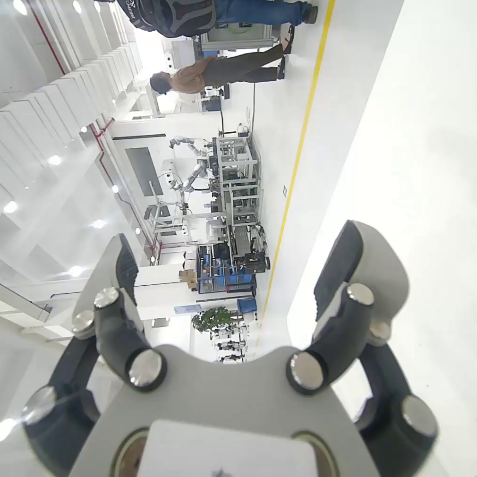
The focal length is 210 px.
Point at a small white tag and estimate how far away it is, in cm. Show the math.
Location: (182, 453)
Edge pixels: (143, 452), (313, 452)
Apparent span = 313 − 143 = 170 px
Actual span ≈ 3.4 cm
Distance = focal length × actual span ÷ apparent span = 210 × 3.4 ÷ 170 = 4.2 cm
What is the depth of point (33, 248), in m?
3.570
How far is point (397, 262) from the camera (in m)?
0.081
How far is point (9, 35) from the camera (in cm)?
347.5
